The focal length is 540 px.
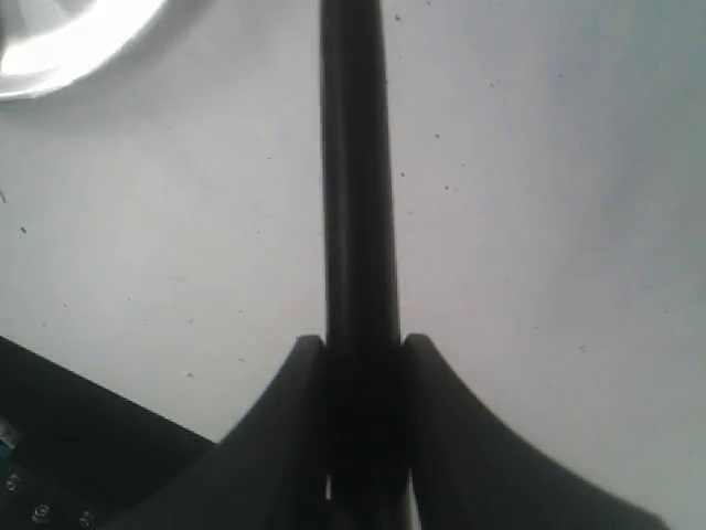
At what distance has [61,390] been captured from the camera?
32.2 cm

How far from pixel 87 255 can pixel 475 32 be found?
0.713 feet

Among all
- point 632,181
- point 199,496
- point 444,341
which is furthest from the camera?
point 444,341

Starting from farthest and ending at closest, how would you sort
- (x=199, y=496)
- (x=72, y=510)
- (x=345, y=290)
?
(x=72, y=510), (x=345, y=290), (x=199, y=496)

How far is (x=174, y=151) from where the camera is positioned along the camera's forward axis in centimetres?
25.0

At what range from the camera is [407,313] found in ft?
0.849

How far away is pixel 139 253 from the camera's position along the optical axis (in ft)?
0.904

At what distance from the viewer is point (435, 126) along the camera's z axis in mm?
226

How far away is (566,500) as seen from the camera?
63mm

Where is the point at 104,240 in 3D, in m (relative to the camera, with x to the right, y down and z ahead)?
(-0.139, -0.005, 0.277)

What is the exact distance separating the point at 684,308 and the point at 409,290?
0.367ft

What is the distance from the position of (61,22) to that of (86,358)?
17.8 cm

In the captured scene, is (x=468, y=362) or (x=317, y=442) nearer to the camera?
(x=317, y=442)

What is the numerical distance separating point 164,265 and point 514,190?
6.77 inches

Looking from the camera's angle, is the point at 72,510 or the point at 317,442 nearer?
the point at 317,442

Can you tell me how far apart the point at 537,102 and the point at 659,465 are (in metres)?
0.177

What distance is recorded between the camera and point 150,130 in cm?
24.9

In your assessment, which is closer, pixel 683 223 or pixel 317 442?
pixel 317 442

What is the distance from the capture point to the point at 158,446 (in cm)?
32.1

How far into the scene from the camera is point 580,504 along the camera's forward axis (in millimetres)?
62

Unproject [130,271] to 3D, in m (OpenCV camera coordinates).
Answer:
(-0.127, 0.011, 0.281)

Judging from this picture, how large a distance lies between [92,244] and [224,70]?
4.70 inches

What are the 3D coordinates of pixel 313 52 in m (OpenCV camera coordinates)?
(-0.026, -0.079, 0.223)
